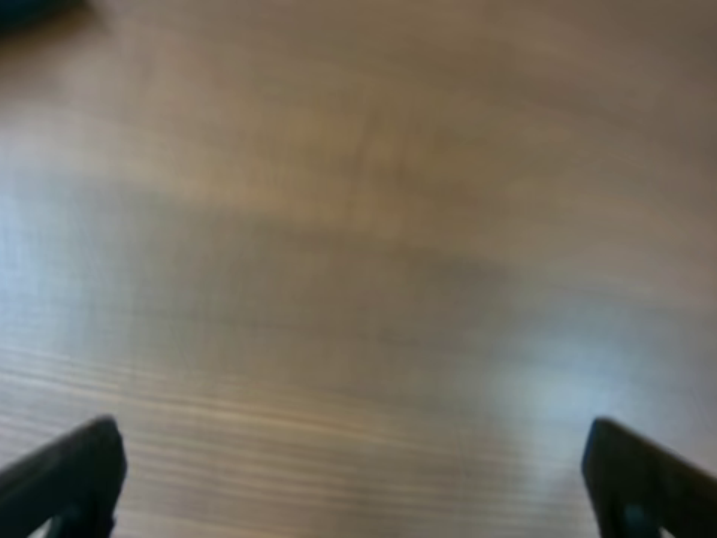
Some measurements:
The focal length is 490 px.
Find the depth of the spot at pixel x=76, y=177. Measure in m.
0.320 metres
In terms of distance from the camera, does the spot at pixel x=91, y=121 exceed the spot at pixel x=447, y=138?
no
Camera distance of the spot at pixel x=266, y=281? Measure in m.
0.339 metres
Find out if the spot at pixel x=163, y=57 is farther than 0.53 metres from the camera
no
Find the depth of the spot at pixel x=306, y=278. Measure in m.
0.347 metres
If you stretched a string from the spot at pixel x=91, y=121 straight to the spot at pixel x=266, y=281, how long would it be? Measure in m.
0.162 metres
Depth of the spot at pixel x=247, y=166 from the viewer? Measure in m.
0.352 metres
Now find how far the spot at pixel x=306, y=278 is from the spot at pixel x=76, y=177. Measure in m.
0.167 metres
